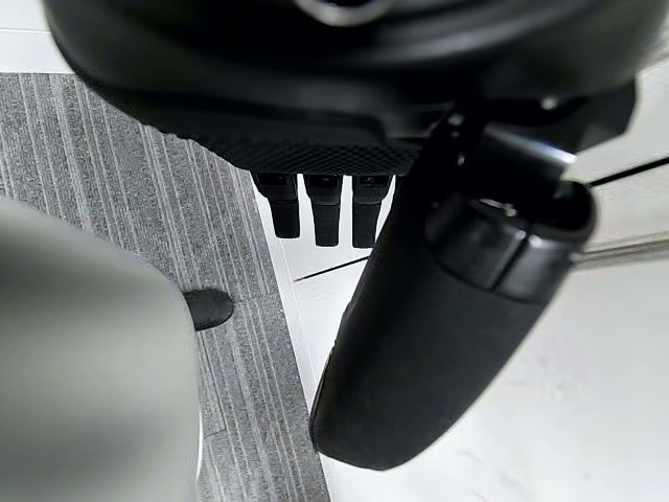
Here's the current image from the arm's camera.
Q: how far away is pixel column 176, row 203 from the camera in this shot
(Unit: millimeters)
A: about 546 millimeters
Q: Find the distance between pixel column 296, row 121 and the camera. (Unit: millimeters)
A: about 50 millimeters
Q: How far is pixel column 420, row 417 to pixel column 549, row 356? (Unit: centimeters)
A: about 13.4 centimeters
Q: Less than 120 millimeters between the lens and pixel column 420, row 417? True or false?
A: true
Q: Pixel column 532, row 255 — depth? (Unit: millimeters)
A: about 41 millimeters
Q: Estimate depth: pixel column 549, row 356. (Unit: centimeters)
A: about 16.2 centimeters
